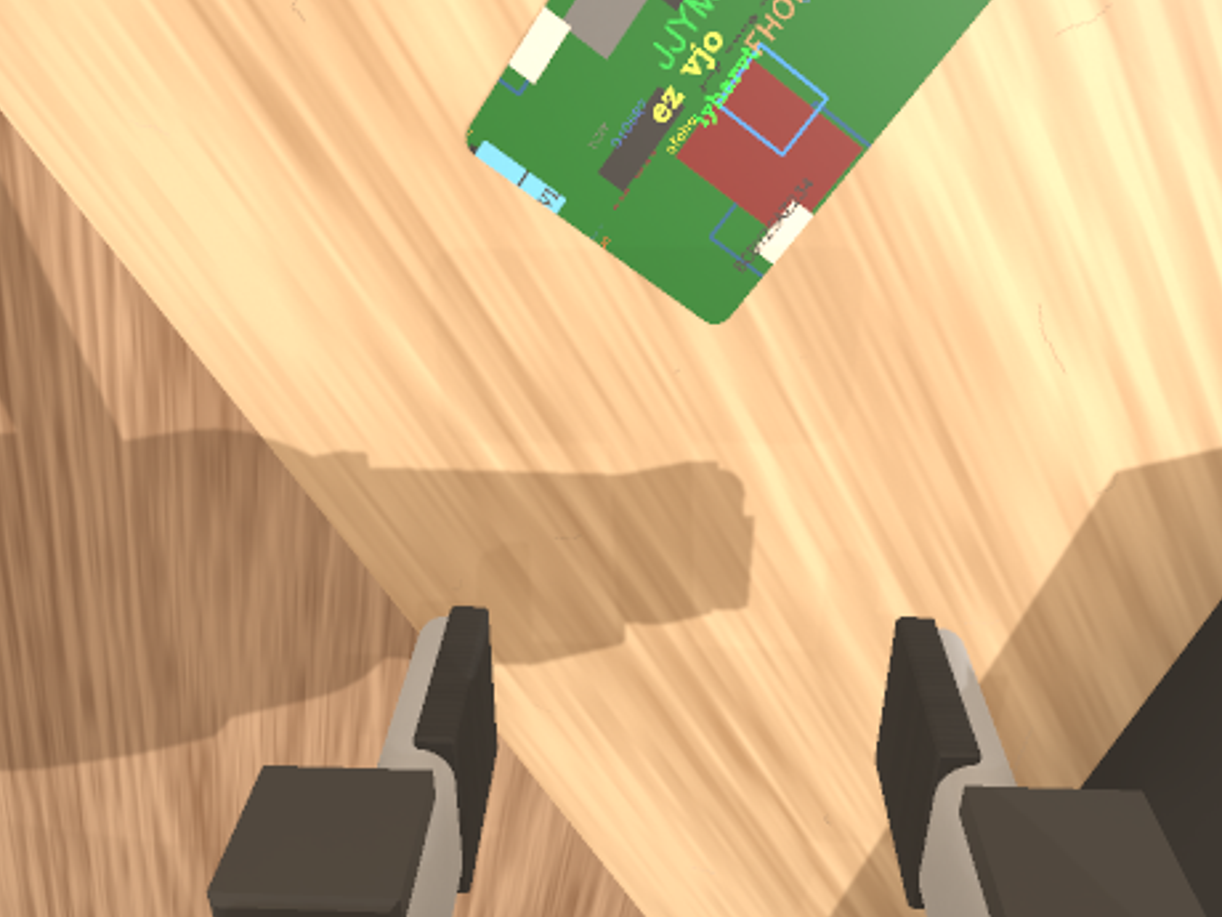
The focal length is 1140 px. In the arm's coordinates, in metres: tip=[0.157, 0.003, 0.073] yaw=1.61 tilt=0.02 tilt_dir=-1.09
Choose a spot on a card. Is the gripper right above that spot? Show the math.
Card: pixel (739, 62)
Going straight down, the gripper lands at: (690, 487)
Offset right in the image ≈ 0.004 m
Offset up in the image ≈ 0.076 m
Image right, in the arm's axes = (cos(yaw), sin(yaw)) = (cos(1.61), sin(1.61)) = (-0.039, 0.999)
Image up, in the arm's axes = (-sin(yaw), cos(yaw)) = (-0.999, -0.039)
Move = offset right * image right + offset up * image up = 0.004 * (-0.039, 0.999) + 0.076 * (-0.999, -0.039) = (-0.076, 0.001) m
New position = tip + move = (0.157, 0.003) + (-0.076, 0.001) = (0.081, 0.004) m
Length of the move = sqrt((-0.076)^2 + 0.001^2) = 0.076 m
Lined up (within 0.02 m)? 0.076 >= 0.02, so no
